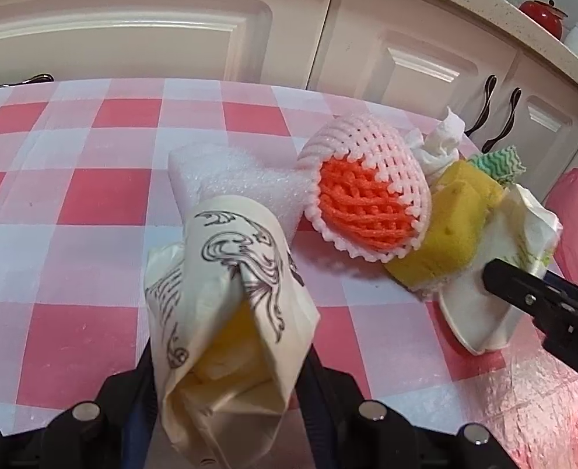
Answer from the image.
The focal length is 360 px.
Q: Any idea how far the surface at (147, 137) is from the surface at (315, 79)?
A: It's about 228 millimeters.
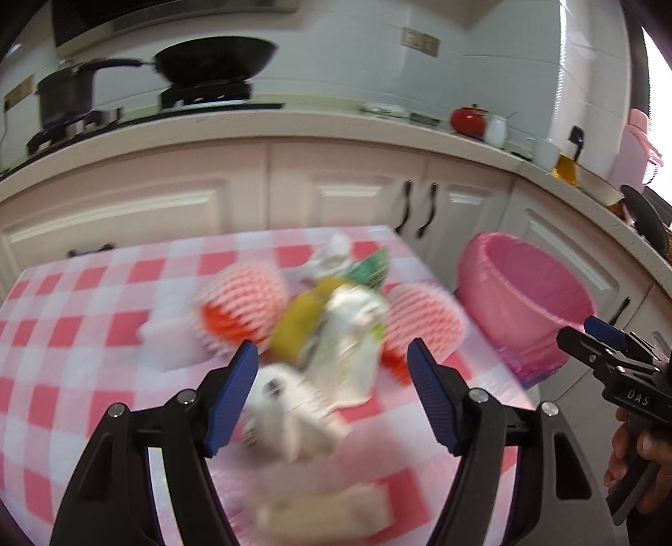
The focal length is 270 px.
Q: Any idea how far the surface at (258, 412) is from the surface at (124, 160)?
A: It's about 402 millimeters.
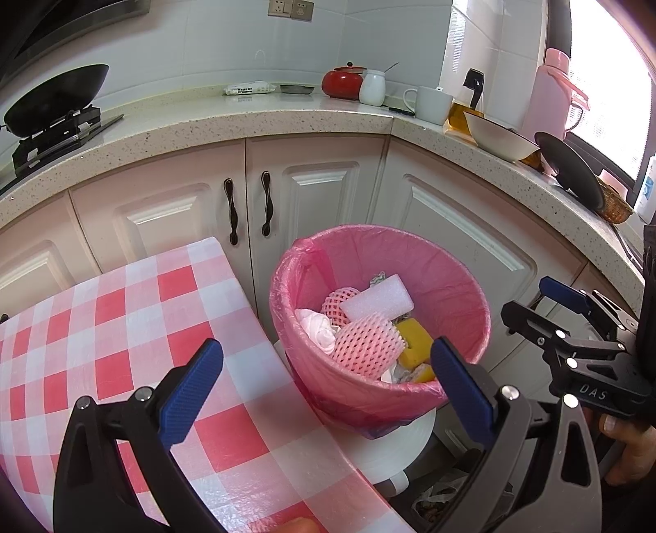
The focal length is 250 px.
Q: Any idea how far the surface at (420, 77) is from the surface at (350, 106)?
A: It's about 314 millimeters.
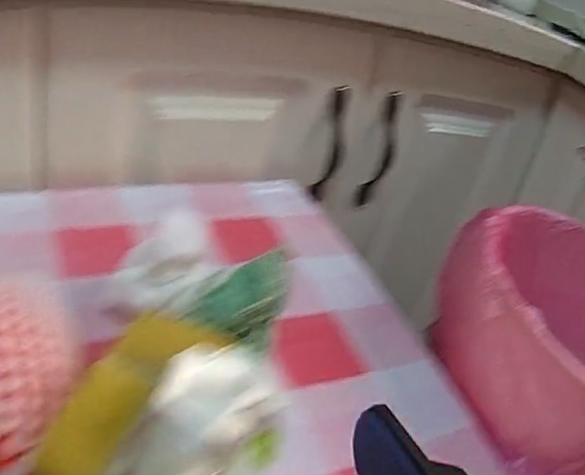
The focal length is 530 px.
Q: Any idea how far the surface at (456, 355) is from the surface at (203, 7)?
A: It's about 306 millimeters.
